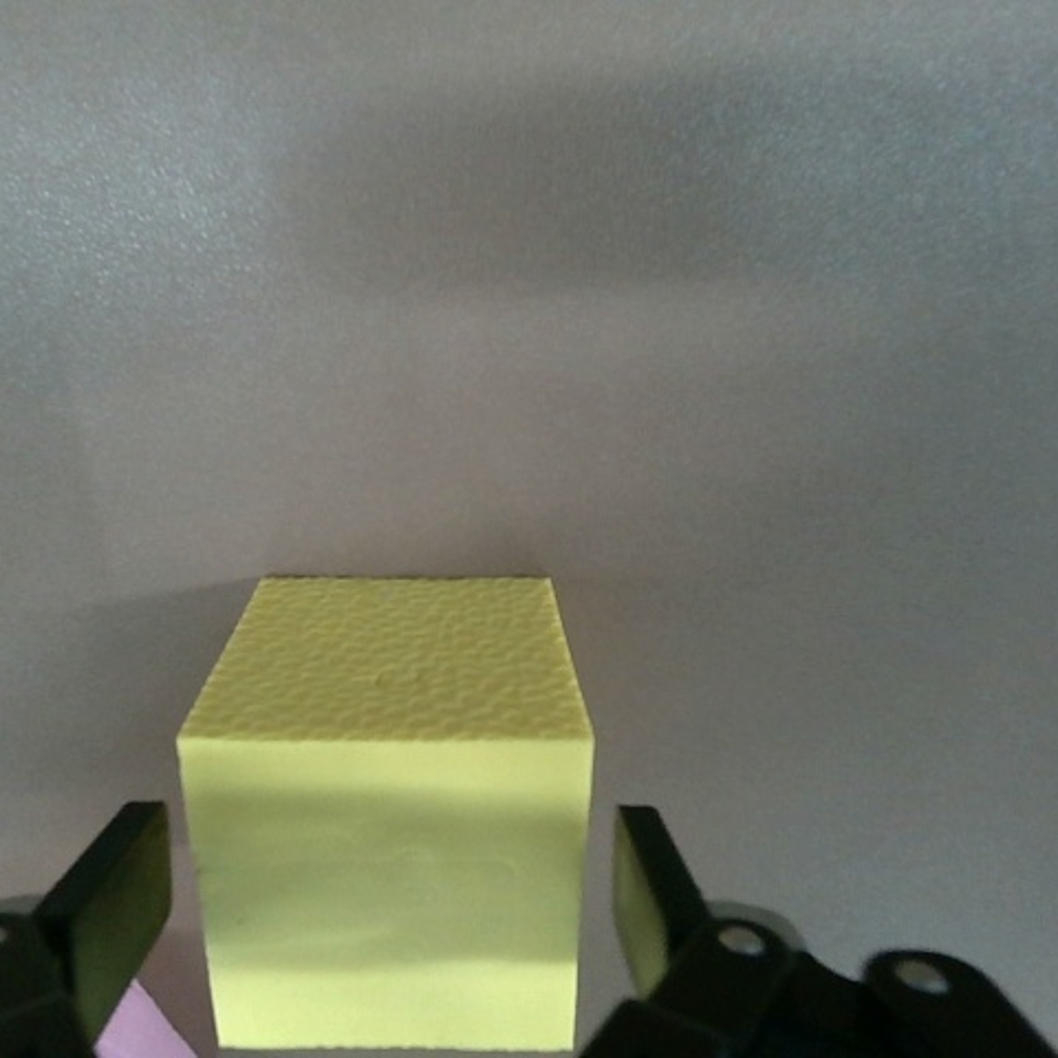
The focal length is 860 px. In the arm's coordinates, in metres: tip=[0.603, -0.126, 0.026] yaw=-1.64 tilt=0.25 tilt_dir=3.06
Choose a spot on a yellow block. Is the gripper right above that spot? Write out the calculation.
Yellow block: pixel (384, 743)
Going straight down, the gripper lands at: (389, 861)
Gap right in the picture ≈ 0.003 m
Gap up in the picture ≈ 0.044 m
Picture right, in the arm's axes = (cos(yaw), sin(yaw)) = (cos(-1.64), sin(-1.64)) = (-0.069, -0.998)
Picture up, in the arm's axes = (-sin(yaw), cos(yaw)) = (0.998, -0.069)
Move = gap right · picture right + gap up · picture up = 0.003 · (-0.069, -0.998) + 0.044 · (0.998, -0.069) = (0.044, -0.006) m
New position = tip + move = (0.603, -0.126) + (0.044, -0.006) = (0.647, -0.132) m
Length of the move = √(0.044² + (-0.006)²) = 0.044 m
Lined up (within 0.02 m)? 0.044 ≥ 0.02, so no
